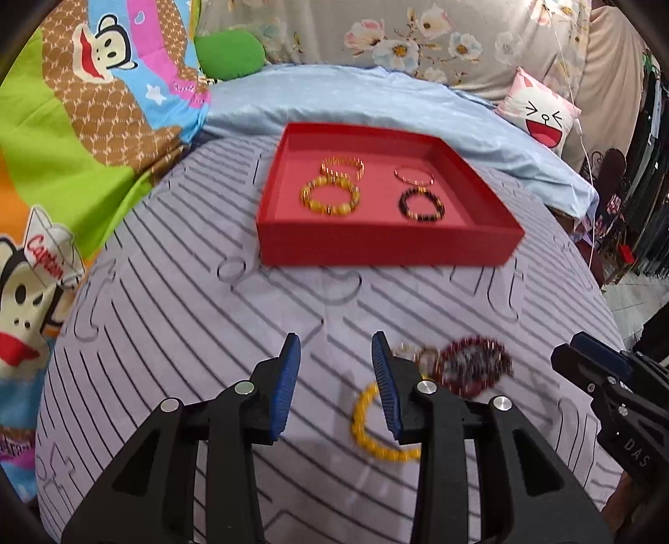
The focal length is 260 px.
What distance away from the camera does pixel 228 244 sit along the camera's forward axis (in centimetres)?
22.6

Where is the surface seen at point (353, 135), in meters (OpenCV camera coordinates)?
(0.028, -0.203, 0.345)

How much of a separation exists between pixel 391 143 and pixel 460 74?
1076mm

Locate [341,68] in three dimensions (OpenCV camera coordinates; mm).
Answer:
(32, -898, 874)

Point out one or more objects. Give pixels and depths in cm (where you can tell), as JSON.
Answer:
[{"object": "blue sheet", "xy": [376, 96], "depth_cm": 57.4}, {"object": "striped lilac mat", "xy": [188, 335], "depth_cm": 16.5}, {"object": "dark red bead bracelet", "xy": [477, 368]}, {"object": "red tray", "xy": [376, 245], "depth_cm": 19.7}, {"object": "yellow bead bracelet", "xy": [368, 431]}]

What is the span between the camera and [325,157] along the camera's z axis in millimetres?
348

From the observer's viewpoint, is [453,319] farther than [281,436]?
Yes

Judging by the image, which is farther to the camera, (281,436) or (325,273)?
(325,273)

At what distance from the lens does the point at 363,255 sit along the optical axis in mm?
205

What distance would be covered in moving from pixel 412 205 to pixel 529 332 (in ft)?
0.627

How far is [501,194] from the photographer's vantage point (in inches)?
13.58

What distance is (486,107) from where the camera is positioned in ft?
2.920

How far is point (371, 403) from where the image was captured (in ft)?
0.486

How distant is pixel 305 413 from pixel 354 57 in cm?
132.1

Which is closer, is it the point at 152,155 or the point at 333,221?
the point at 333,221

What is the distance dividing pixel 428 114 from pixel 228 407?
669mm

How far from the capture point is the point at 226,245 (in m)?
0.225

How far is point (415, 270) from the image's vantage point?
221 millimetres
